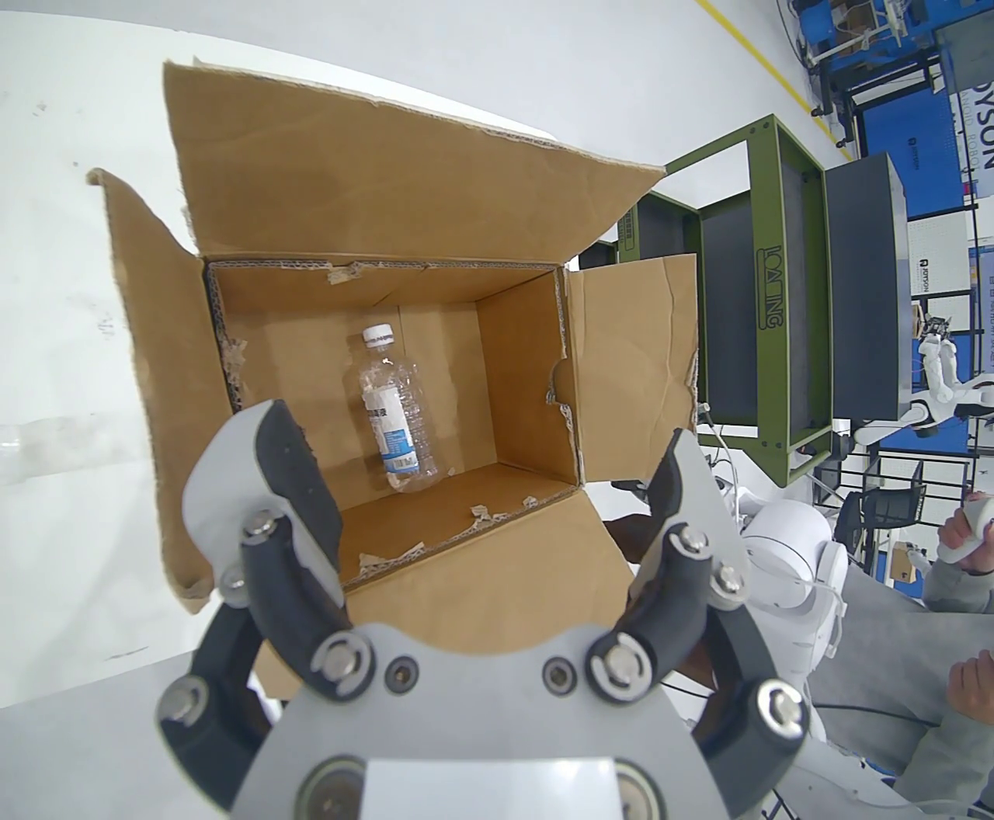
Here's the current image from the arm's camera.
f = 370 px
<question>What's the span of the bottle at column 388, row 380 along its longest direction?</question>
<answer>approx. 18.4 centimetres</answer>
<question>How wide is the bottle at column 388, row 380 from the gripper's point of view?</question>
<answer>approx. 6.0 centimetres</answer>
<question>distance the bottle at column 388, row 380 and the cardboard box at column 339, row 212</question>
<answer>approx. 18.8 centimetres</answer>
